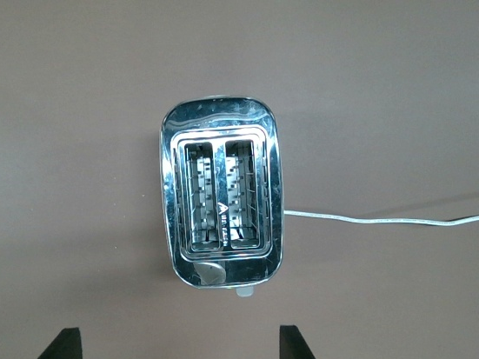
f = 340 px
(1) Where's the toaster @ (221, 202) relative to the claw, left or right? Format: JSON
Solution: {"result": "right"}
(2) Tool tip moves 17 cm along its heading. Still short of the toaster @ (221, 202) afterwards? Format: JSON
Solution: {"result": true}
